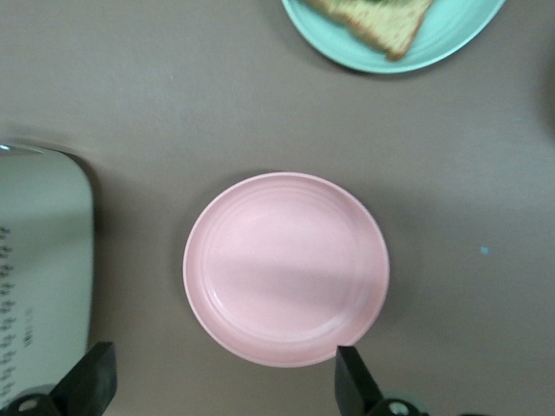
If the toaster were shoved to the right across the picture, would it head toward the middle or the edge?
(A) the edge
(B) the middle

B

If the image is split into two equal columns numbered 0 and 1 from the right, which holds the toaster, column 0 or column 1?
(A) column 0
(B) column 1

B

